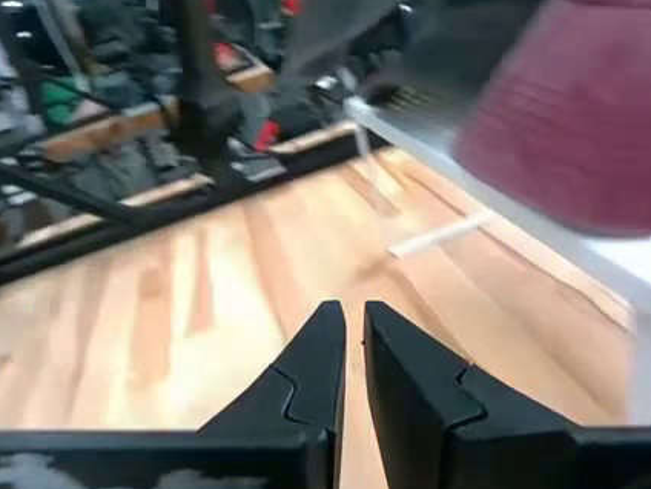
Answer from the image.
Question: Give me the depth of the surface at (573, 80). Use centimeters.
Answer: 17.6 cm

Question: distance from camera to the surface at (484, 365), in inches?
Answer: 13.3 in

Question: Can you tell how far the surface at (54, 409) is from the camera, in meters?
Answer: 0.418 m

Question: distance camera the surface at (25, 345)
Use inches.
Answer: 20.6 in

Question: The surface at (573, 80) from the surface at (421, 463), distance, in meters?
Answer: 0.156 m

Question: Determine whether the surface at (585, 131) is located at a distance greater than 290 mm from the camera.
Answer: no

